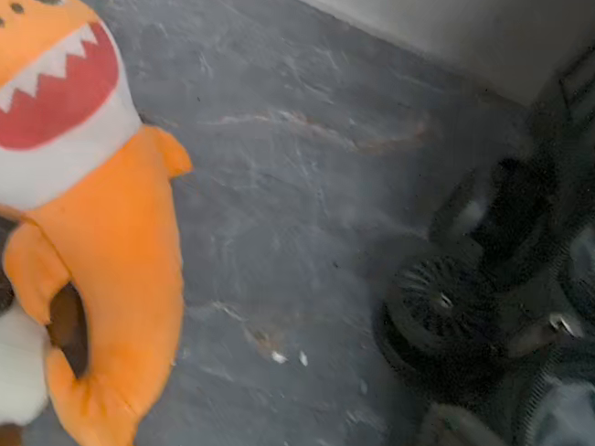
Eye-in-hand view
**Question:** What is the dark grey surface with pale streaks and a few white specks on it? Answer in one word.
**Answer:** Floor

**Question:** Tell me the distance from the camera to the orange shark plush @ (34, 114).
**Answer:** Roughly 9.6 inches

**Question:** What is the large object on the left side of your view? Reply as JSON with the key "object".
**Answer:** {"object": "plush toy"}

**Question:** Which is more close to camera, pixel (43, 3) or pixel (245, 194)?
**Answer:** Pixel (43, 3)

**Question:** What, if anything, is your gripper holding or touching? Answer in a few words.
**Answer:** Nothing that can be seen

